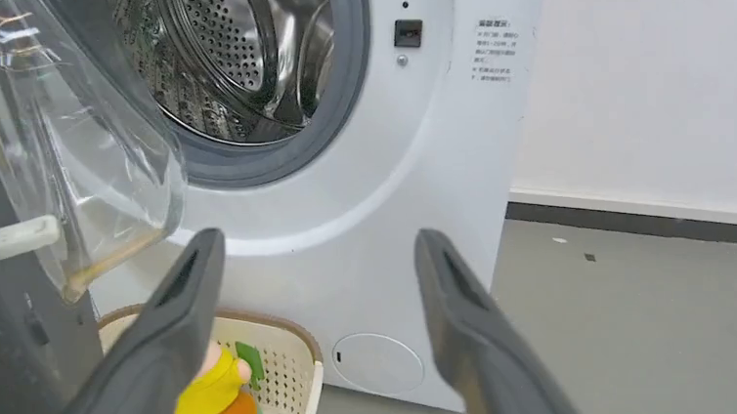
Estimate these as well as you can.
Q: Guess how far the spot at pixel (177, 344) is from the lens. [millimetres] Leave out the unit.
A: 78
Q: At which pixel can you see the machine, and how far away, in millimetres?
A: (439, 163), 439 mm
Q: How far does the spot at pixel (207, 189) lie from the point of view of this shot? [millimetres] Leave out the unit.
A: 526
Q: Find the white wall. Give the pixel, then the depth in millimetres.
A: (713, 16), 799 mm
